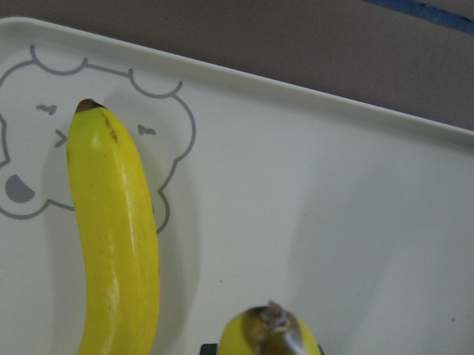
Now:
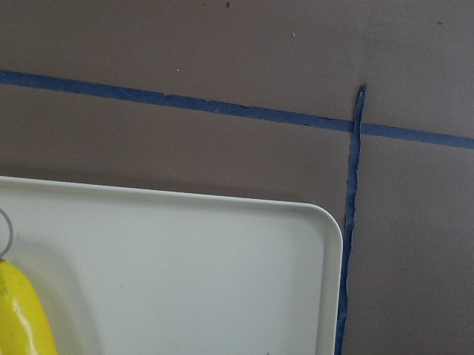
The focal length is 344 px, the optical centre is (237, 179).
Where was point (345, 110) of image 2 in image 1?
out of view
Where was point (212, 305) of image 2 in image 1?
[401, 255]
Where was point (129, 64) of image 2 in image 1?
out of view
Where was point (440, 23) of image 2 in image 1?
out of view
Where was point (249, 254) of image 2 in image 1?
[451, 200]
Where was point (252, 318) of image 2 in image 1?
[442, 277]
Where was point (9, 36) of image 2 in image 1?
out of view
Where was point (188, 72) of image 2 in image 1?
out of view
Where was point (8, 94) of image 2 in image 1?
out of view
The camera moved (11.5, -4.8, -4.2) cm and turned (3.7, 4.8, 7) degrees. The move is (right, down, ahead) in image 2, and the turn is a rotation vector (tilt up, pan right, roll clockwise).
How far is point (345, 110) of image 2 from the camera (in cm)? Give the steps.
Same point in image 1: out of view, so can't triangulate
Estimated depth ≈ 30.5 cm
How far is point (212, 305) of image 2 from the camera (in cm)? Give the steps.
Same point in image 1: (401, 255)
Lens distortion: small
Without the rotation = (401, 255) rotated by (-3.7, -4.8, -7) degrees = (378, 257)
Parallax in x = 378 - 212 = 166 px
Pixels from centre = 378 - 237 = 141 px
Depth = (focal length * move right - pixels from centre * move ahead) / parallax = (344 * 11.5 - 141 * (-4.2)) / 166 = (3956 - (-592.2)) / 166 = 4548.2 / 166 = 27.4 cm
